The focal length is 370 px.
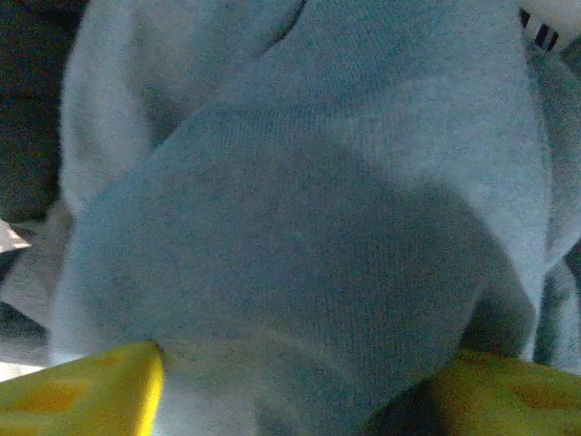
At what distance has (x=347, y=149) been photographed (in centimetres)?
7.0

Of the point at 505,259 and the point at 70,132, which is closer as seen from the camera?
the point at 505,259

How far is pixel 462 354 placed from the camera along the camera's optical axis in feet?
0.261

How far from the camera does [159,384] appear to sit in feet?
0.286

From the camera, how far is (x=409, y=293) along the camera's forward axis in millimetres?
67

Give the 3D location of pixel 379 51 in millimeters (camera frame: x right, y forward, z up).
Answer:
(18, 78, 35)

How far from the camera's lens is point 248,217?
0.075m

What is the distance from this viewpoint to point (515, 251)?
6.7cm

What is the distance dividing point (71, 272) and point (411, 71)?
0.095 m

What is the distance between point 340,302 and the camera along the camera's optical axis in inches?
2.63

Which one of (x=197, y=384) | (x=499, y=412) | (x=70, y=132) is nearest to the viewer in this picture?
(x=499, y=412)

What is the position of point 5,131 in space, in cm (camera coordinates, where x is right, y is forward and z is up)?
(-11.0, 14.1, 3.4)

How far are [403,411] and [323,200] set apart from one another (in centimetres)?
4.6

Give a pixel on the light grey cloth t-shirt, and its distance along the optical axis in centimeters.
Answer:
(313,227), 7.2 centimeters

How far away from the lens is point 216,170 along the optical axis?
7.7 centimetres

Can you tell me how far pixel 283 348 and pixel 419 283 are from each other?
28mm

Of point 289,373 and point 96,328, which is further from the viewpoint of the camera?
point 96,328
